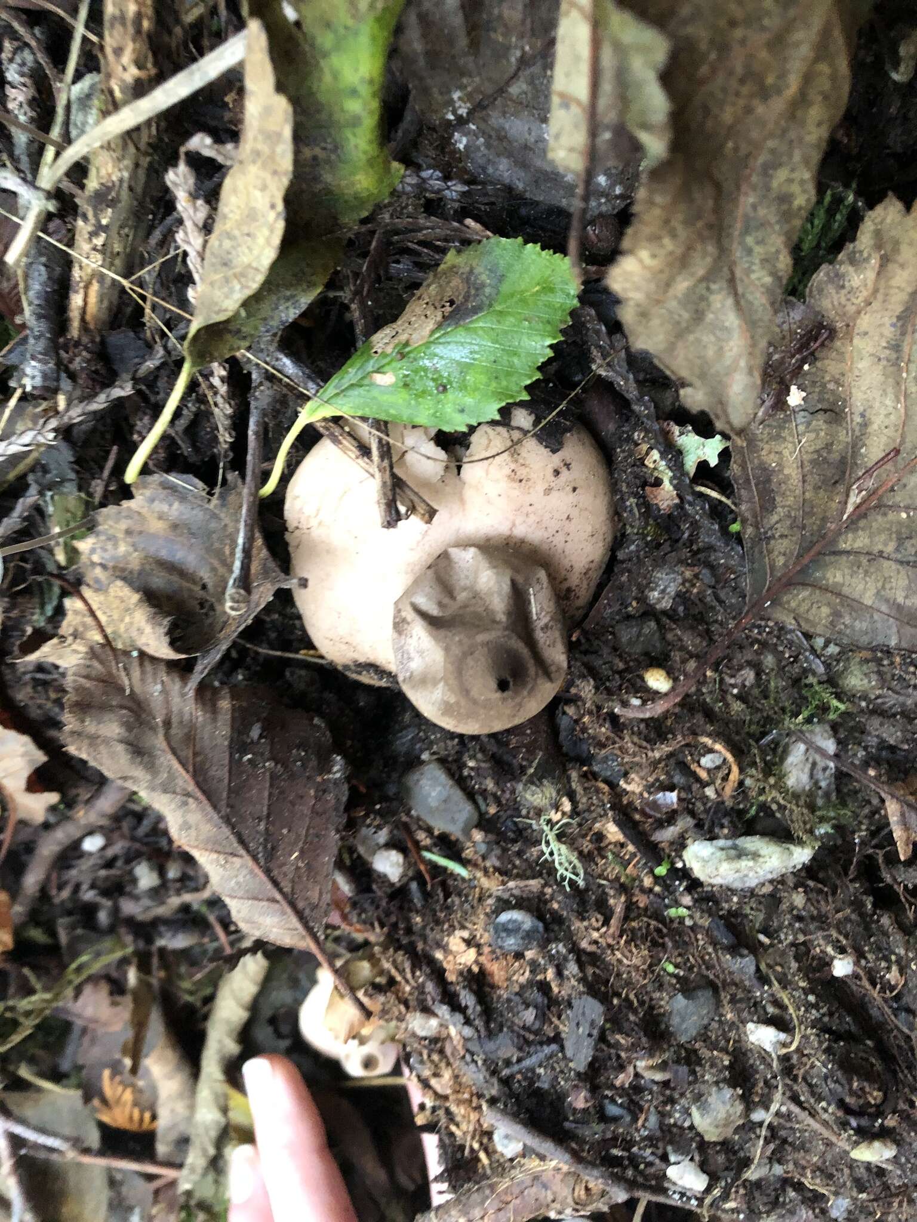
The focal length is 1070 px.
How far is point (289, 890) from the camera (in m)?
0.18
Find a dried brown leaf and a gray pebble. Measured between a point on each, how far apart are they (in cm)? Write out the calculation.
Dried brown leaf: at (251, 192), depth ≈ 13.5 cm
Gray pebble: at (440, 801), depth ≈ 18.4 cm
Gap across the image ≈ 8.9 cm
Depth gap = 18.4 - 13.5 = 4.9 cm
Distance = √(gap across the image² + depth gap²) = √(8.9² + 4.9²) = 10.2 cm
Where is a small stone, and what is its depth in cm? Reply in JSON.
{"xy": [745, 860], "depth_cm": 17.1}
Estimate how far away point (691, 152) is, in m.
0.12
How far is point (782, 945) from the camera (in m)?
0.17
